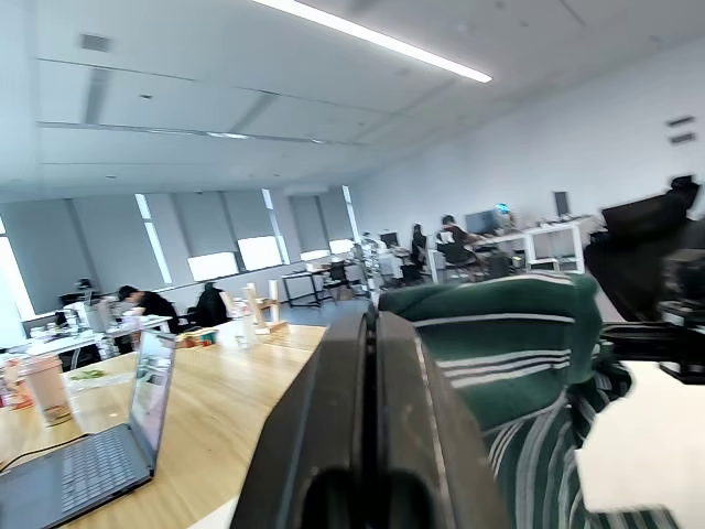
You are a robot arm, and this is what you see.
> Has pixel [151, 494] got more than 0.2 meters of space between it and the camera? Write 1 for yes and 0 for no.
1
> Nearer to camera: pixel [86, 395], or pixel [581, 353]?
That would be pixel [581, 353].
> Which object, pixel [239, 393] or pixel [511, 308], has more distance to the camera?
The more distant is pixel [239, 393].
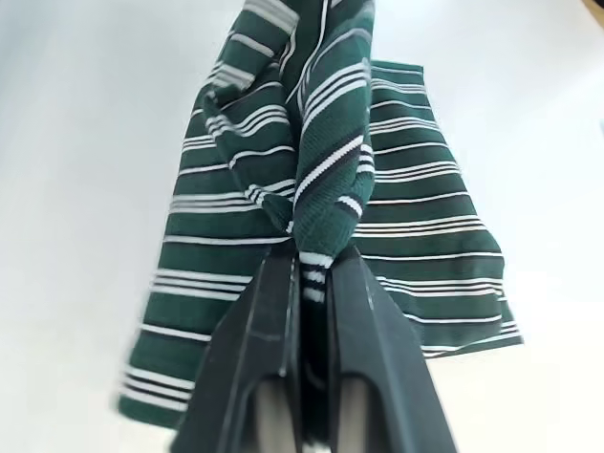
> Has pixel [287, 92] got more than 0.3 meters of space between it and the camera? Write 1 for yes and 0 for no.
0
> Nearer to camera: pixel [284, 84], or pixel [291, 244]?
That would be pixel [291, 244].
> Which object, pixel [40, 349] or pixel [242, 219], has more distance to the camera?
The more distant is pixel [40, 349].
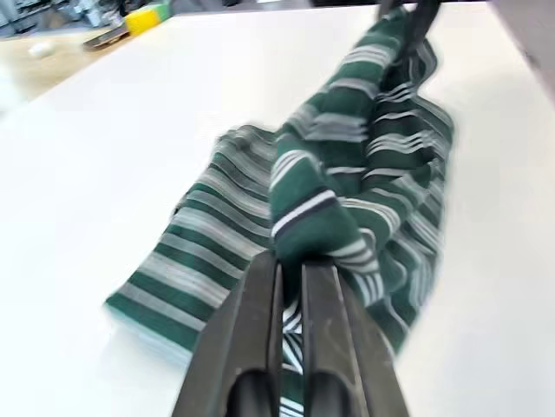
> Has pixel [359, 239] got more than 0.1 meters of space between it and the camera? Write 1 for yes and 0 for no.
0
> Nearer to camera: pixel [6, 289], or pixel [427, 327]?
That would be pixel [427, 327].
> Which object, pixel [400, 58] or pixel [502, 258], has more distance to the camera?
The more distant is pixel [502, 258].
